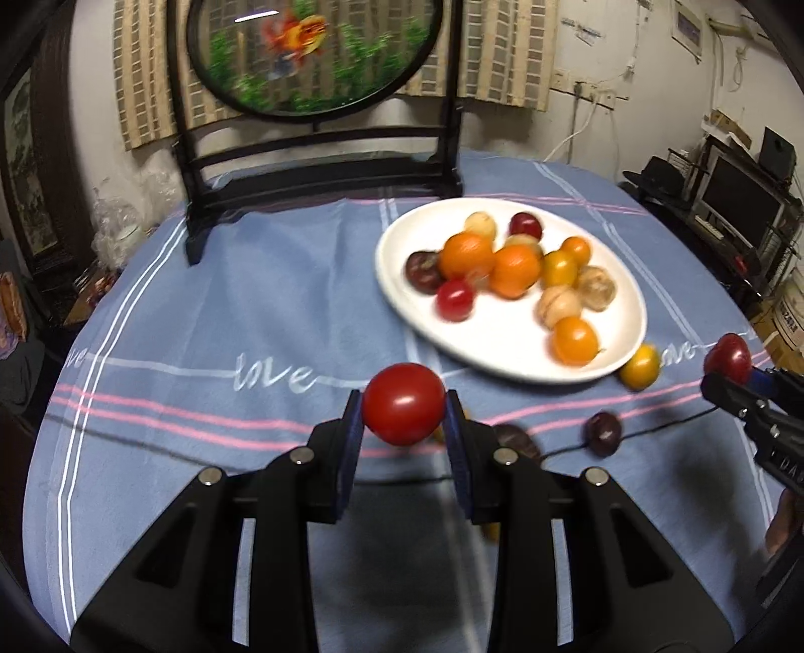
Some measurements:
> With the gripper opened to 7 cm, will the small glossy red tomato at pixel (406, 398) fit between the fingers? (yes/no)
Yes.
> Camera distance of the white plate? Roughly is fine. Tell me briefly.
Roughly 23 cm from the viewpoint.
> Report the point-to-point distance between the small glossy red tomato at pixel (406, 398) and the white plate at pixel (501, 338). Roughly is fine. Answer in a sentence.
The distance is about 15 cm.
